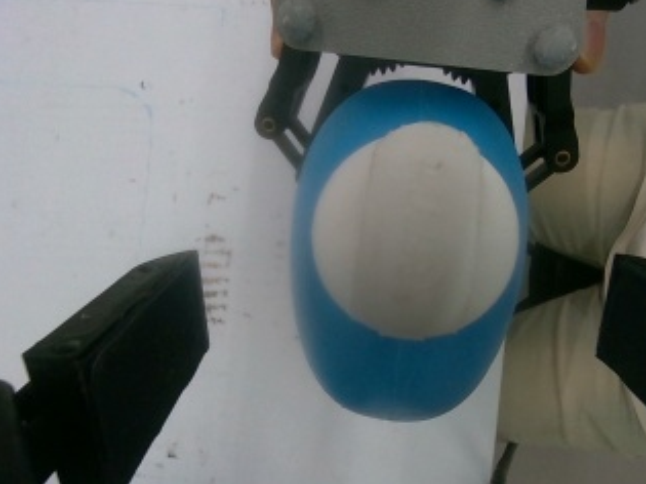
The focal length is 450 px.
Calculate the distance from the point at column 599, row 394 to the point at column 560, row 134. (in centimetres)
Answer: about 40.6 centimetres
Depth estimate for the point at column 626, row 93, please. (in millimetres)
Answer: about 959 millimetres
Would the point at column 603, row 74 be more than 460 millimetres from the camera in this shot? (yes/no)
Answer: yes
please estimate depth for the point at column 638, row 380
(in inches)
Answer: about 3.8 inches
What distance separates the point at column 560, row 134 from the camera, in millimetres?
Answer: about 122 millimetres
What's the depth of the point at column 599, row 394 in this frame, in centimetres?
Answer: about 42.0 centimetres
